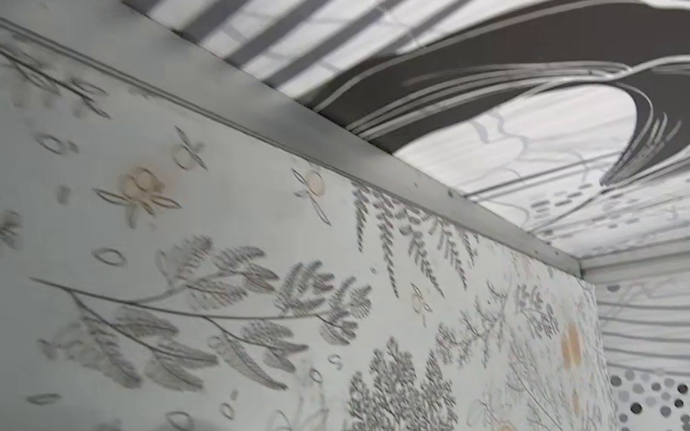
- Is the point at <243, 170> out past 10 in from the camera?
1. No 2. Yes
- 1. No
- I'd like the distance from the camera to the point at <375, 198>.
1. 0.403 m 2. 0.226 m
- 2. 0.226 m
